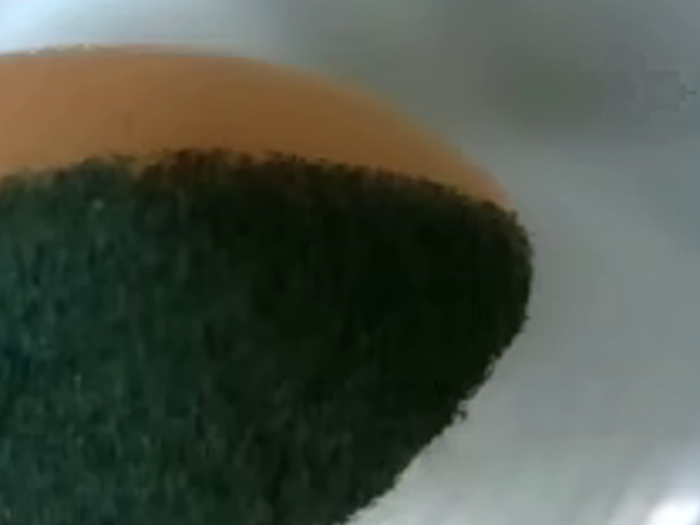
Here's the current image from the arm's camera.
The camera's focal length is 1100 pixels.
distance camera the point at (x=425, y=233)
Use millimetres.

78 mm.

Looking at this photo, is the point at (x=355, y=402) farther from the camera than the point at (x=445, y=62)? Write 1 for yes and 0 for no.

0

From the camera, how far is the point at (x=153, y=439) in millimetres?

71 mm.

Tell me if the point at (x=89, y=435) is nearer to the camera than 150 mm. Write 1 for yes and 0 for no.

1

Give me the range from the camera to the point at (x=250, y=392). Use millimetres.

72 mm.

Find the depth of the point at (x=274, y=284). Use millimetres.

72 mm.

